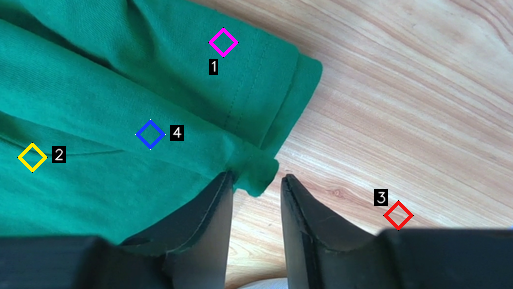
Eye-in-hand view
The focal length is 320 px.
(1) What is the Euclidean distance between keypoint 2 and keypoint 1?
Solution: 0.11 m
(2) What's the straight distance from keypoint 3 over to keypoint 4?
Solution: 0.18 m
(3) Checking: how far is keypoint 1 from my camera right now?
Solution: 0.14 m
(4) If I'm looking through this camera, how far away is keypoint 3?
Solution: 0.23 m
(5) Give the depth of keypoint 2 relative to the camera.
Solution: 0.16 m
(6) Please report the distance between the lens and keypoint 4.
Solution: 0.15 m
